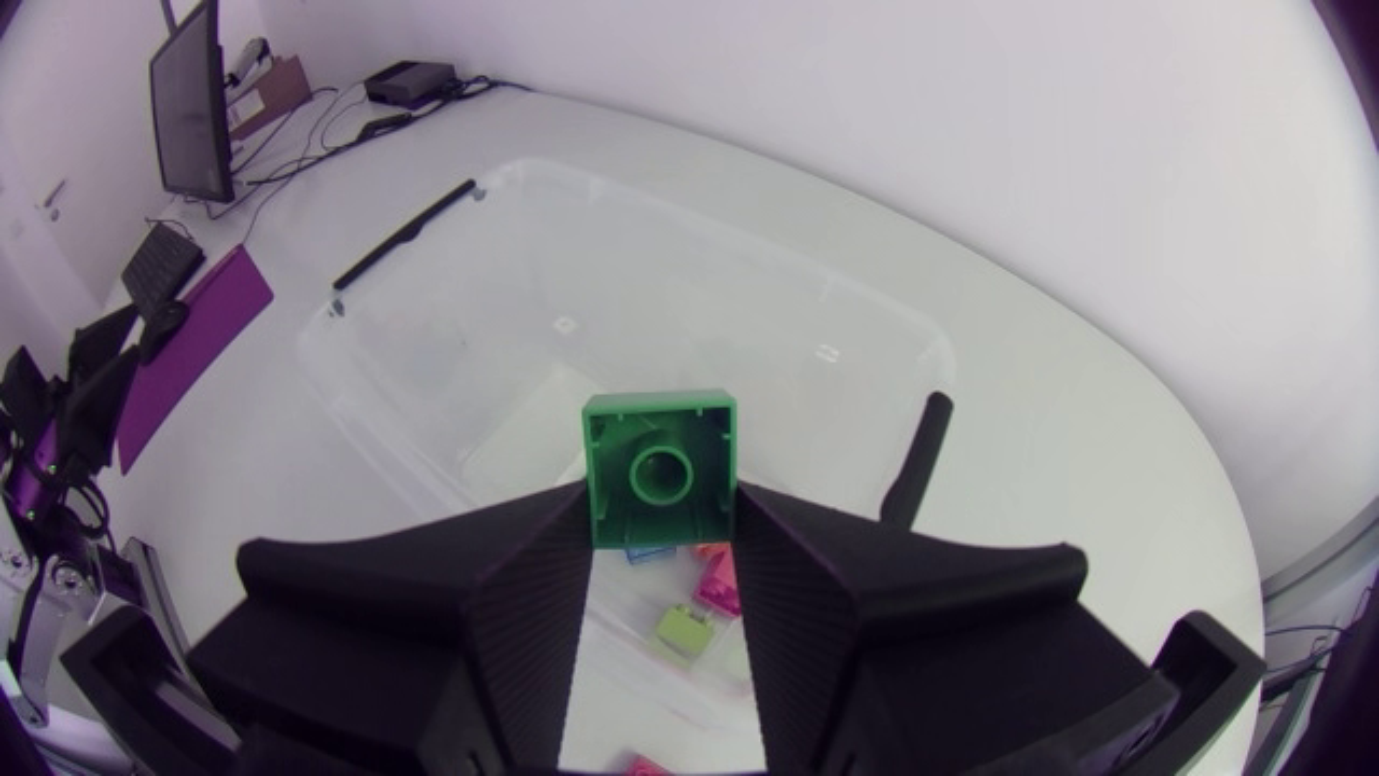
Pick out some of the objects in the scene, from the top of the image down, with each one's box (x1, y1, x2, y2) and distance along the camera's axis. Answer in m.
1. clear plastic bin: [300, 160, 955, 733], 0.318 m
2. pink block: [694, 552, 741, 616], 0.271 m

